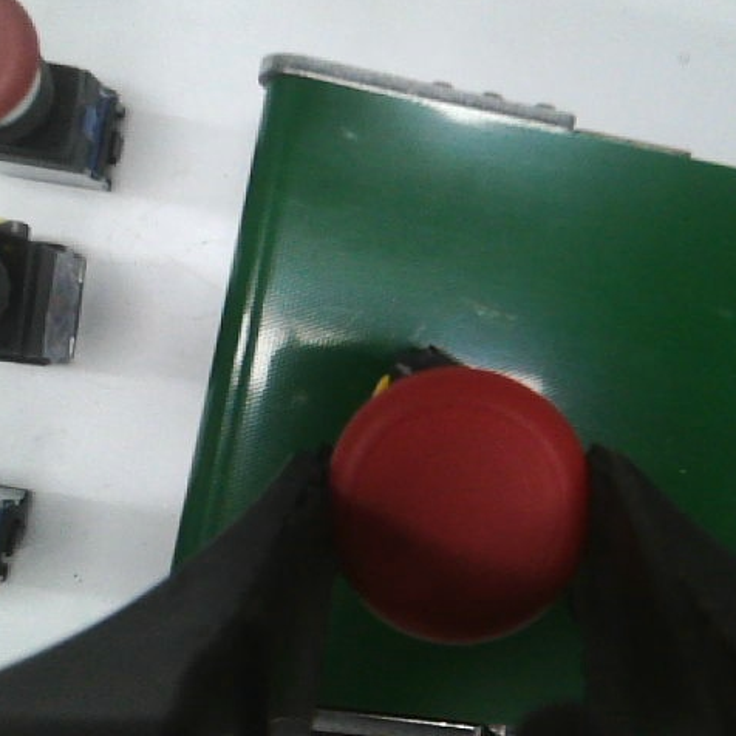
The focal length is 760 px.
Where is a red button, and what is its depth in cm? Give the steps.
Position in the image: (458, 480)
Endpoints: (459, 367), (459, 642)
Span in the image = 642 - 367 = 275 px
Physical span ≈ 4.1 cm
Distance = focal length * physical span / span in the image = 760 * 4.1 / 275 = 11.3 cm
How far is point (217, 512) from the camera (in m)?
0.180
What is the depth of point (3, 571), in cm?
23.3
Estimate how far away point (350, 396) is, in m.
0.185
